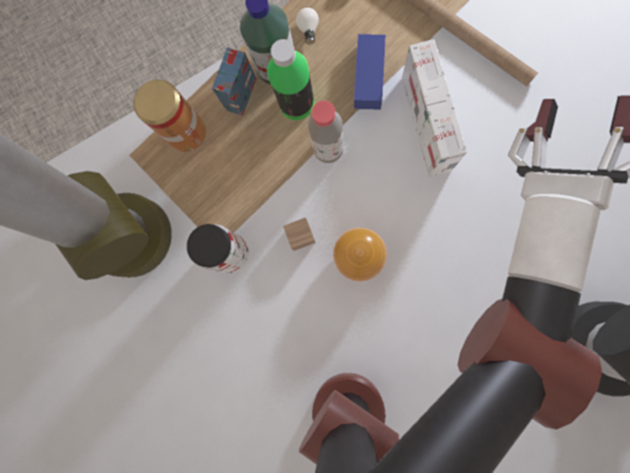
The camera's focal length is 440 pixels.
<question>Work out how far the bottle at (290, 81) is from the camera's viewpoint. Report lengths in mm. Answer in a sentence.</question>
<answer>That's 593 mm.</answer>
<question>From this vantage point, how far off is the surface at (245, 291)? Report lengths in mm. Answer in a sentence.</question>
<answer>It's 681 mm away.</answer>
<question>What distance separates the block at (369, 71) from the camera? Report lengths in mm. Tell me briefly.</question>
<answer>677 mm, roughly.</answer>
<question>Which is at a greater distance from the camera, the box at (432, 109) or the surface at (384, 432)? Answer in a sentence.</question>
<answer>The box at (432, 109) is more distant.</answer>
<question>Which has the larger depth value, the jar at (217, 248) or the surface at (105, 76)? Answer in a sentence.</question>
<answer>The farther one is the surface at (105, 76).</answer>
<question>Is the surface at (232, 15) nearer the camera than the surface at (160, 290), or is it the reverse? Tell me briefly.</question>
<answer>The surface at (160, 290), I think.</answer>
